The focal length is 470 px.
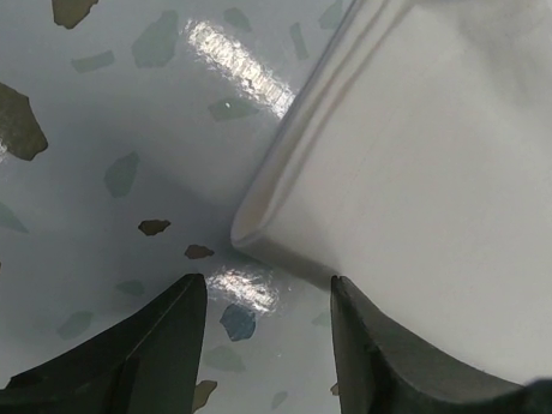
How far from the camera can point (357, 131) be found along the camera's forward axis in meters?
0.152

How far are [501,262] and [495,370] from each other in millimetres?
57

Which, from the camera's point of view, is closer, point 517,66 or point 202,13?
point 202,13

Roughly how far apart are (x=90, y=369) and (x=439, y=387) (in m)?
0.055

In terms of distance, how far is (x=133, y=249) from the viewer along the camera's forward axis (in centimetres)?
14.2

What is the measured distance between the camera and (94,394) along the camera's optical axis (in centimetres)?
6.4

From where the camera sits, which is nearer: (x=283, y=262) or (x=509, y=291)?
(x=283, y=262)

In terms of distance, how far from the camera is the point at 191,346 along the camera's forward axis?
12.3 centimetres

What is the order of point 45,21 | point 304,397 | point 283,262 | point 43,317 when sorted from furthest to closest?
point 304,397 > point 283,262 > point 43,317 > point 45,21

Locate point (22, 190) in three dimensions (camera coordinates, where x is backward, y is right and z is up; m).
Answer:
(-0.127, -0.068, 0.005)

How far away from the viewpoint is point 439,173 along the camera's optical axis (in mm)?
167

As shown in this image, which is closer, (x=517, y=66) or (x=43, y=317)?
(x=43, y=317)

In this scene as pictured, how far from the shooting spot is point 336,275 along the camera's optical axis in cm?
16.2

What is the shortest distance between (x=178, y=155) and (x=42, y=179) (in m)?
0.037

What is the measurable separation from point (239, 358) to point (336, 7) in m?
0.121

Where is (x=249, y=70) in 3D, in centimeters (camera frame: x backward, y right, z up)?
(-13.6, -0.8, 4.0)

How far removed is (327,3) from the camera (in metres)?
0.138

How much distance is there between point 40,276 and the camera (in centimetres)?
13.5

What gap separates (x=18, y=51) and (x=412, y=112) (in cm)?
11.7

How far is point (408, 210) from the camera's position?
16.8 centimetres

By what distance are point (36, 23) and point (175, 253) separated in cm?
7.3

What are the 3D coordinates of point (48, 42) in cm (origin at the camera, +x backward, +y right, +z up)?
(-11.8, -5.7, 4.1)

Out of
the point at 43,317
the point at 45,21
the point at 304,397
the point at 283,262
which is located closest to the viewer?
the point at 45,21
